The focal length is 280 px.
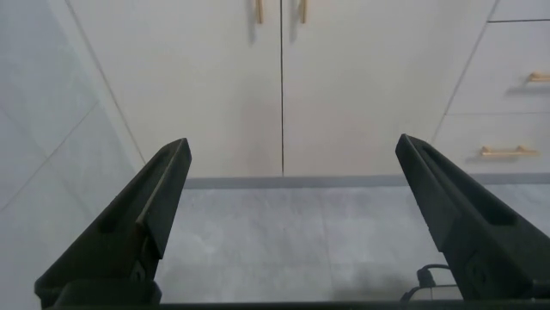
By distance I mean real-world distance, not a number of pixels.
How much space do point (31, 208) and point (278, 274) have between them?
1.930 feet

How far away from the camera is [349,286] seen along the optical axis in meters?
0.759

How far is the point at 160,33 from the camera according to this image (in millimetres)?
565

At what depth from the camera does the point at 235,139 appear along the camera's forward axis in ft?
2.533

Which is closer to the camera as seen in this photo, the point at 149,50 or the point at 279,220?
the point at 149,50

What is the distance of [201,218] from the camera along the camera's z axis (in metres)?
0.933

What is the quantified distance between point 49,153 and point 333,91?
23.85 inches

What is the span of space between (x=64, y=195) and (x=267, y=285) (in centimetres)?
53.7

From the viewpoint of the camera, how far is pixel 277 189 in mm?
1004

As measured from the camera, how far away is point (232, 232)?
89.0 centimetres

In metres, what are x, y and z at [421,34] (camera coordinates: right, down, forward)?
(0.303, -0.252, 0.566)

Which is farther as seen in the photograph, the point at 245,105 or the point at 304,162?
the point at 304,162

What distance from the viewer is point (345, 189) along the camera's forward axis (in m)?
0.996

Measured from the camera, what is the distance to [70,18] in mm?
543

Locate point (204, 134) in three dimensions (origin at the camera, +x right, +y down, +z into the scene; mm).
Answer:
(-187, -63, 759)

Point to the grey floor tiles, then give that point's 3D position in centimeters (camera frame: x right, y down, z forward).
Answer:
[284, 242], at (3.4, 26.1, 86.1)

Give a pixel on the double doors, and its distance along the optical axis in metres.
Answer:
(284, 87), 0.655 metres

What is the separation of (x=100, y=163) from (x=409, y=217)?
2.999 feet
